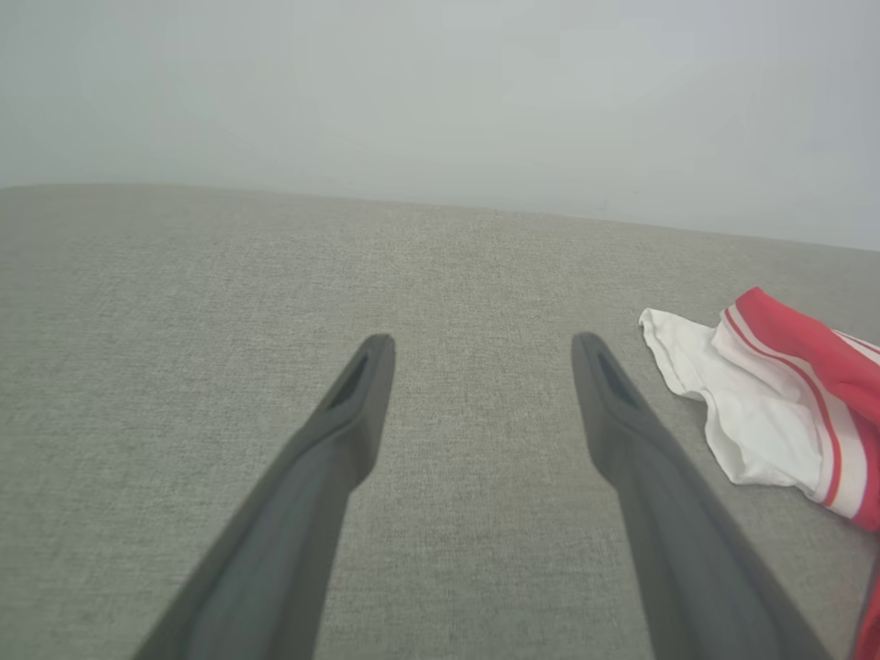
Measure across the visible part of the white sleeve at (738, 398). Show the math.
True size ≈ 12.2 cm
Edge pixels: (687, 320), (796, 486)
Size in pixels = √((796 - 687)² + (486 - 320)²) = 199 px
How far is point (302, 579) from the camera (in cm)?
5.9
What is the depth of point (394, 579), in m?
0.171
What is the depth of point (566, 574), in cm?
18.2
